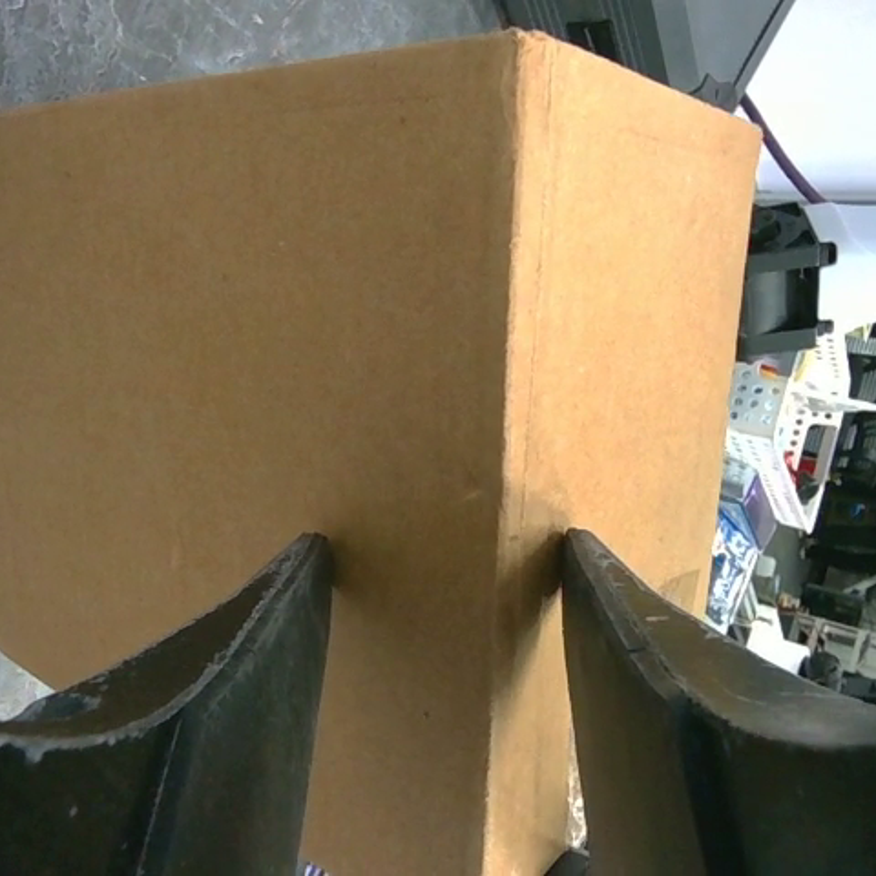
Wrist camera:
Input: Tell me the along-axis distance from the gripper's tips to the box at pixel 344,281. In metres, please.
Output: 0.019m
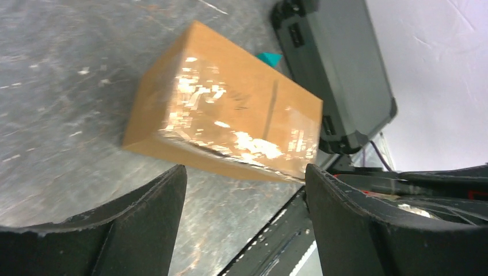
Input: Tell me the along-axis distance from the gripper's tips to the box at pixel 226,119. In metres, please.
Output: 0.085m
